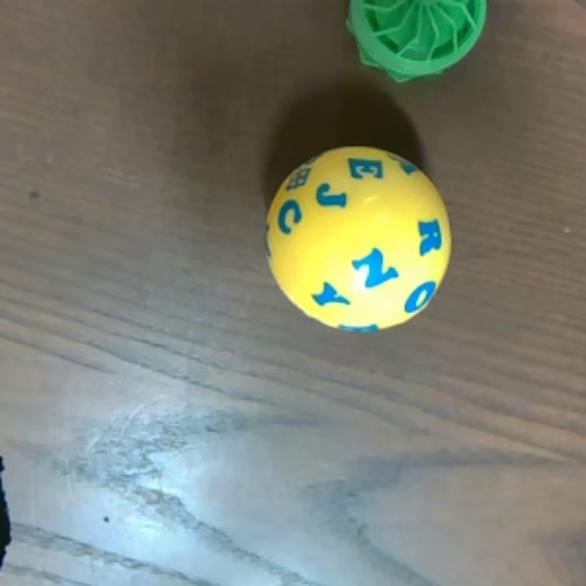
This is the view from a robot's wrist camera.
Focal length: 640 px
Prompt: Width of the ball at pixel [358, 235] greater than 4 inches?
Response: No

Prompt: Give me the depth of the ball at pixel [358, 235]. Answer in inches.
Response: About 7.9 inches

